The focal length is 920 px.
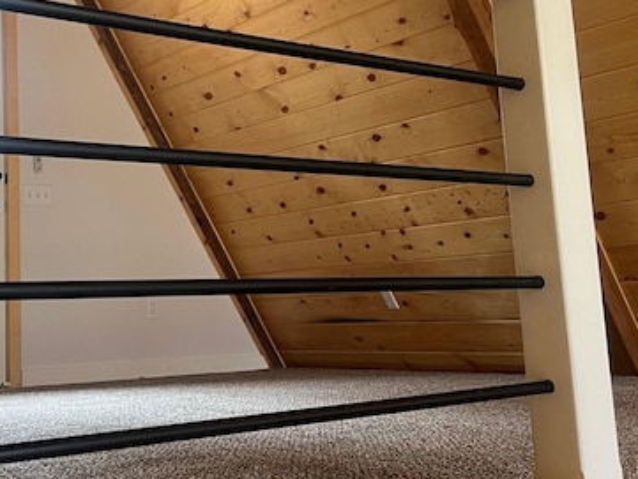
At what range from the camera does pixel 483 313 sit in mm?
3242

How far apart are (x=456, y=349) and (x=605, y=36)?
57.9 inches

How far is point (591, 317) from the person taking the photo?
44.7 inches

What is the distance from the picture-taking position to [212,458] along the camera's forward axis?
1574 millimetres

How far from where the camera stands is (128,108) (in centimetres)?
427

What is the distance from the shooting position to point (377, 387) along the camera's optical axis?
9.70ft

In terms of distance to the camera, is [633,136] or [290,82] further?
[290,82]

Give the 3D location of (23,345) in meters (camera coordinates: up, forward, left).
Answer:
(-0.46, 3.93, 1.28)

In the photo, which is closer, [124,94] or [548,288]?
[548,288]

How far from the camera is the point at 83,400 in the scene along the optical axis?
297 cm

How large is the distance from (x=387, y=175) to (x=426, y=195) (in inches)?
78.8

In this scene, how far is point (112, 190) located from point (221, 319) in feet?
2.71

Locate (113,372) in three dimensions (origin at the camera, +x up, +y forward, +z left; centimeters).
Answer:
(-60, 413, 92)

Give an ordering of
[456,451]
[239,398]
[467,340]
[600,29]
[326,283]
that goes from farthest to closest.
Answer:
[467,340] → [239,398] → [600,29] → [456,451] → [326,283]

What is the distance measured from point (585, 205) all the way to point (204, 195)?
9.42 ft

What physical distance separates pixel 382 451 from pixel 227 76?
2.01 m

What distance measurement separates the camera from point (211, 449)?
169 cm

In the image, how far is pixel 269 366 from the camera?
14.4 feet

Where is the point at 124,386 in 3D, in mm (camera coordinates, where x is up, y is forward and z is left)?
(-561, 3513, 745)

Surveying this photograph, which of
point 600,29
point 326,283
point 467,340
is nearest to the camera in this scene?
point 326,283

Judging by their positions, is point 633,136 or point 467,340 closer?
point 633,136

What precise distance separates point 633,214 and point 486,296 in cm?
66

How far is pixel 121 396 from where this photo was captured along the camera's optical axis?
3036 millimetres
